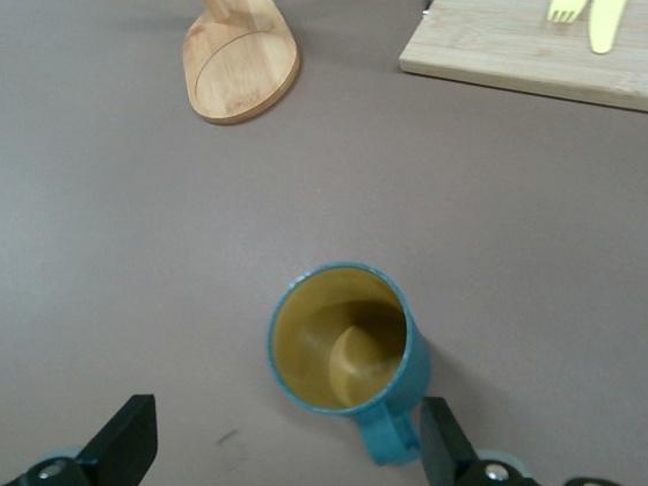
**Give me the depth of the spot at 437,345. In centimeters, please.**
About 31.2 centimeters.

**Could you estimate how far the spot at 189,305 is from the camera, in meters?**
I'd estimate 0.401 meters.

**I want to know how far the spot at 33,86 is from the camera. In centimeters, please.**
Looks like 69.5 centimeters.

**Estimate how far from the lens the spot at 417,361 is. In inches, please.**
Maybe 9.8 inches.

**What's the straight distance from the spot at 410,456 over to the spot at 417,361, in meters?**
It's about 0.049 meters.

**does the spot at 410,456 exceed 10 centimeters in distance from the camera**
Yep

